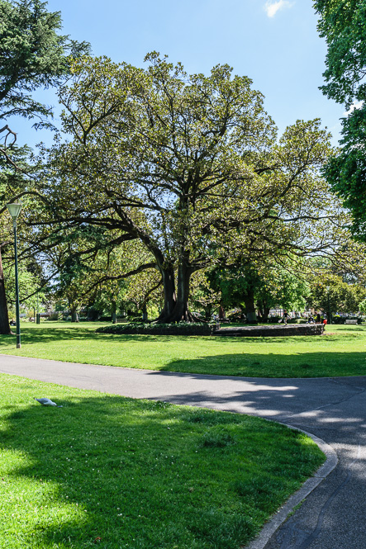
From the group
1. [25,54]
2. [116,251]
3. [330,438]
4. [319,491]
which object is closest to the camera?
[319,491]

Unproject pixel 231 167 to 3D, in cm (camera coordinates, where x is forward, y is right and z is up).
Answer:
(2542, 308, 680)

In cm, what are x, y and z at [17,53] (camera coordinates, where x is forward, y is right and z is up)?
(2317, -959, 1286)

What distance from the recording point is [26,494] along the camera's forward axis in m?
3.90

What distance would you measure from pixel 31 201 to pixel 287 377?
88.2 feet

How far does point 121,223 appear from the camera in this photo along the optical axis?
95.4 ft

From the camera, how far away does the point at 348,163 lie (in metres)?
14.0

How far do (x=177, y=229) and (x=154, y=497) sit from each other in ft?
68.5

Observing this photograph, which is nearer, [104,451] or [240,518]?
[240,518]

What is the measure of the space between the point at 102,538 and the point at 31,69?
2730 centimetres

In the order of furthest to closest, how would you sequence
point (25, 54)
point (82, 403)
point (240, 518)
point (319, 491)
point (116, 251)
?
point (116, 251), point (25, 54), point (82, 403), point (319, 491), point (240, 518)

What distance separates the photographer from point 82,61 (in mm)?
25536

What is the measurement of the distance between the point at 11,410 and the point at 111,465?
299 centimetres

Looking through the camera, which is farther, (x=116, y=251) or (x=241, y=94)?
(x=116, y=251)

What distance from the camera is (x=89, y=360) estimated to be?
14.9 meters

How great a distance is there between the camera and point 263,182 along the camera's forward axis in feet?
86.9

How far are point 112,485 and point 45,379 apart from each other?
778 centimetres

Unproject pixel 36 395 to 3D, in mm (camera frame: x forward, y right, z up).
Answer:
(8343, -2990, -2462)

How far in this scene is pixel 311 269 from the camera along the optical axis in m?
28.9

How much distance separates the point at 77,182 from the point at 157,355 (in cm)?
1400

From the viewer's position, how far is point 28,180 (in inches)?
1072

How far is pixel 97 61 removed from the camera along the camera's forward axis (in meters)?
25.7

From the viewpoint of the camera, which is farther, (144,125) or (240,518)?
(144,125)
